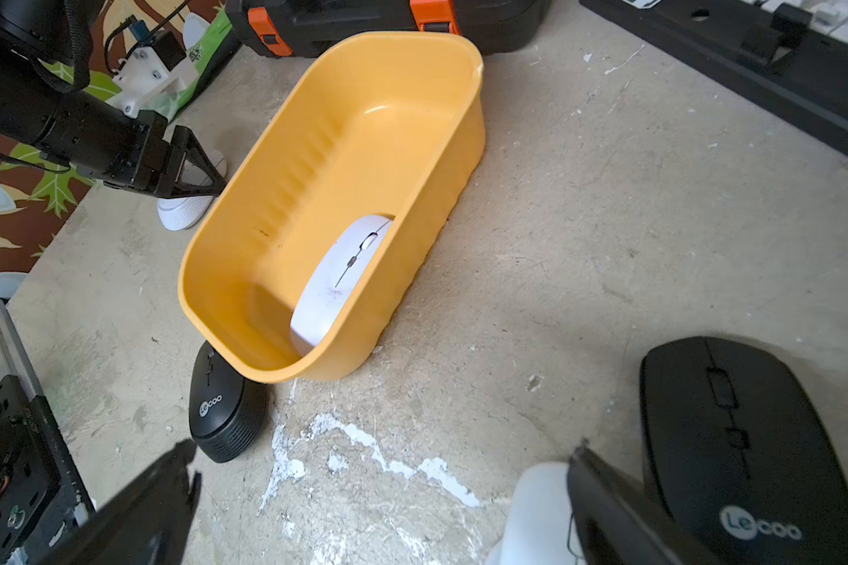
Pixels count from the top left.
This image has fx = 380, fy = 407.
teleop check: sideways distance from claw to the yellow bin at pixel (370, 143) in millimeters? A rough figure will do. Use signs: + is left.
5
Does the white mouse at pixel (340, 270) lie left or right of the jaws?
left
Approach-axis distance from fingertips to the yellow bin, please. Answer in millimeters. A rough figure will do.
290
